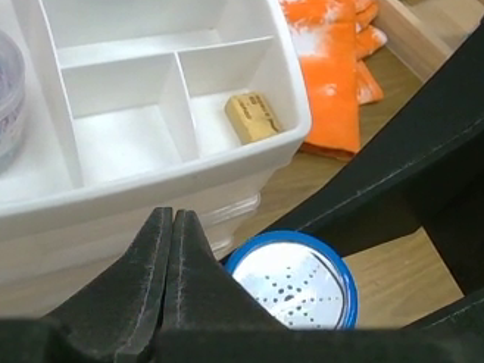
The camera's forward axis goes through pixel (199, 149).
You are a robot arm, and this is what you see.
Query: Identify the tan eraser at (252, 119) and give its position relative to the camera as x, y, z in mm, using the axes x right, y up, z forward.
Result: (30, 17, 335)
